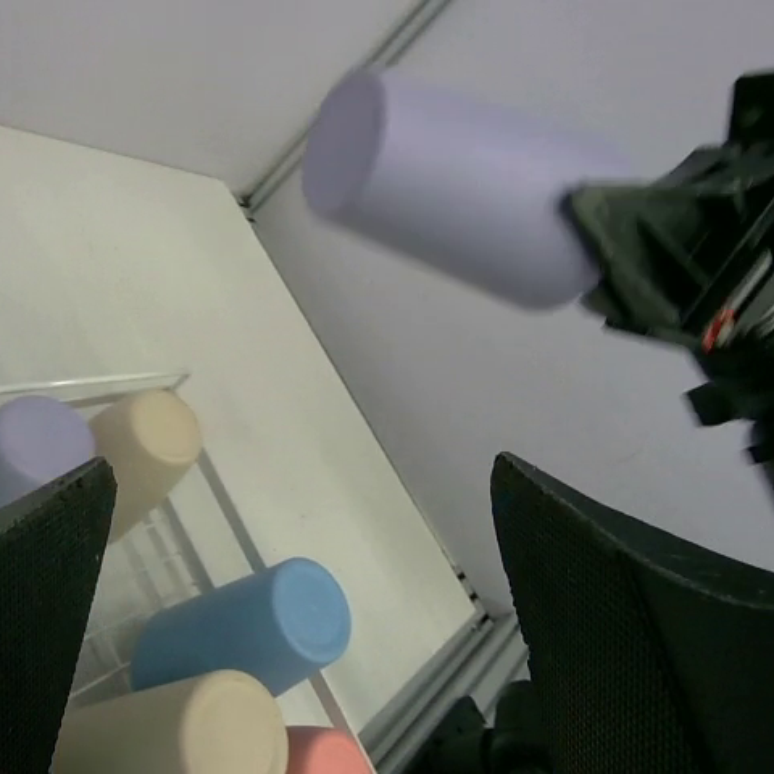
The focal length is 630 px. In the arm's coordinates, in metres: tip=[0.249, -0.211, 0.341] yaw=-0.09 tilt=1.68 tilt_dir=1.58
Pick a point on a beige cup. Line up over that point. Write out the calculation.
Beige cup: at (145, 434)
Going straight down, the gripper lands: left of the picture
Gap right in the picture ≈ 0.031 m
Gap up in the picture ≈ 0.157 m
Picture right, in the arm's axes = (cos(yaw), sin(yaw)) = (cos(-0.09), sin(-0.09)) = (0.996, -0.090)
Picture up, in the arm's axes = (-sin(yaw), cos(yaw)) = (0.090, 0.996)
Move = gap right × picture right + gap up × picture up = 0.031 × (0.996, -0.090) + 0.157 × (0.090, 0.996) = (0.045, 0.154) m
Goal = tip + move = (0.249, -0.211) + (0.045, 0.154) = (0.294, -0.057) m
Length of the move = √(0.045² + 0.154²) = 0.160 m
Lined up already (within 0.02 m)? 0.160 ≥ 0.02, so no
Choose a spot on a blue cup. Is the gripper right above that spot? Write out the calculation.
Blue cup: at (274, 624)
Going straight down, the gripper lands: left of the picture
Gap right in the picture ≈ 0.122 m
Gap up in the picture ≈ 0.065 m
Picture right, in the arm's axes = (cos(yaw), sin(yaw)) = (cos(-0.09), sin(-0.09)) = (0.996, -0.090)
Picture up, in the arm's axes = (-sin(yaw), cos(yaw)) = (0.090, 0.996)
Move = gap right × picture right + gap up × picture up = 0.122 × (0.996, -0.090) + 0.065 × (0.090, 0.996) = (0.127, 0.054) m
Goal = tip + move = (0.249, -0.211) + (0.127, 0.054) = (0.376, -0.157) m
Length of the move = √(0.127² + 0.054²) = 0.138 m
Lined up (within 0.02 m)? 0.138 ≥ 0.02, so no
